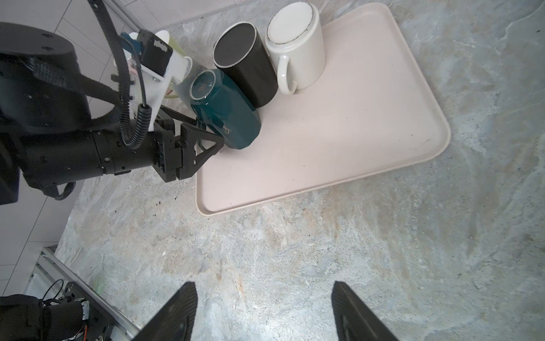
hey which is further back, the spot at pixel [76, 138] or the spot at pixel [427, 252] The spot at pixel [427, 252]
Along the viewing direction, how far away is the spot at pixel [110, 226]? 466 mm
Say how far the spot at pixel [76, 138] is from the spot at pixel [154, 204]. 263 mm
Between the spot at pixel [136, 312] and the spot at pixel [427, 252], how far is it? 482 mm
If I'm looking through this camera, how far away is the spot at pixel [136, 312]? 365 mm
